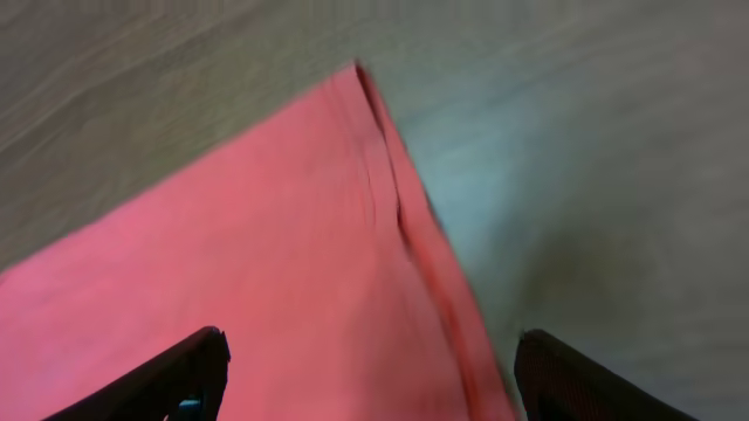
So is the red cloth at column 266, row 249 left of the fingers, or right of them? Return JSON.

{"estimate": "left"}

would 2 inches of forward travel leave the gripper short of the red cloth
Return JSON.

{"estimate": true}

